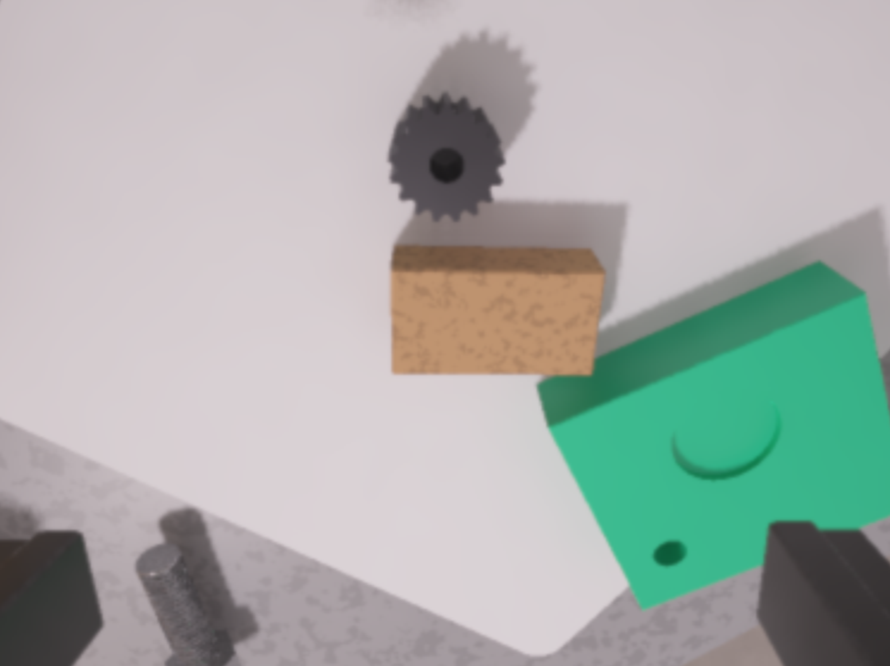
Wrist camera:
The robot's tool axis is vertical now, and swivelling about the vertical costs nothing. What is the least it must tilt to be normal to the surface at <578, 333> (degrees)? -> 0 degrees
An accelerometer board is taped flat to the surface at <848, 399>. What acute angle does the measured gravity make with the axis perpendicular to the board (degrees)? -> 0 degrees
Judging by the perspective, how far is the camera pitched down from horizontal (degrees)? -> 63 degrees
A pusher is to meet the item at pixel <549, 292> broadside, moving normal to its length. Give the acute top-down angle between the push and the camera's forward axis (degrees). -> 1 degree
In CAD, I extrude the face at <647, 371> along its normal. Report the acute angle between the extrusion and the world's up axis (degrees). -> 89 degrees
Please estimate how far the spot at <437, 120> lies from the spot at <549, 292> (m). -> 0.06 meters
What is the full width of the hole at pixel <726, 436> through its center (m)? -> 0.04 meters
